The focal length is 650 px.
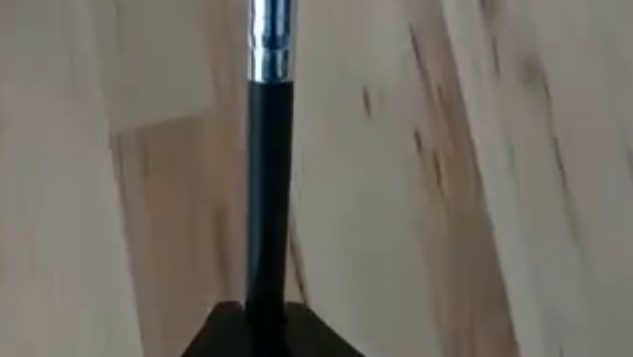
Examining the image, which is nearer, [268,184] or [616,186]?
[268,184]

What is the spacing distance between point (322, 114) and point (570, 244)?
0.206 feet

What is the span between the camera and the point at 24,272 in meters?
0.16

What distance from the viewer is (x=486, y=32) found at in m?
0.16

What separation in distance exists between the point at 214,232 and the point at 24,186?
5.4cm

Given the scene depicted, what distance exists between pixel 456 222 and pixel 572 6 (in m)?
0.06

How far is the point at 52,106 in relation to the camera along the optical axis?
16.8 cm

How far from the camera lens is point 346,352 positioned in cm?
8.6

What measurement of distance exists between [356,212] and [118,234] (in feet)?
0.20

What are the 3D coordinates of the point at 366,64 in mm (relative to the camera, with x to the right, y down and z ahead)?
(11, -27, 163)

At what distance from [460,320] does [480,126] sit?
0.147ft

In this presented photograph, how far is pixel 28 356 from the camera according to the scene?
6.21 inches

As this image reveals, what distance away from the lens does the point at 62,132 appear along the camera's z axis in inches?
6.56

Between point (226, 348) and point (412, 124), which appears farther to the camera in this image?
point (412, 124)

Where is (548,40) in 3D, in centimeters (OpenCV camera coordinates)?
(5.2, -3.1, 16.0)

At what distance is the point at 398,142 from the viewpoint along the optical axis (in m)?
0.16

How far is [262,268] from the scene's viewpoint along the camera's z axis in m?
0.09

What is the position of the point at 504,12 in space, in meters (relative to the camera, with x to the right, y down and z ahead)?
(0.043, -0.038, 0.162)

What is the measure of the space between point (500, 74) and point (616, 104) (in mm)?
25

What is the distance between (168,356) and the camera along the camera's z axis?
0.15 metres

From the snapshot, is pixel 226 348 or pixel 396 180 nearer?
pixel 226 348
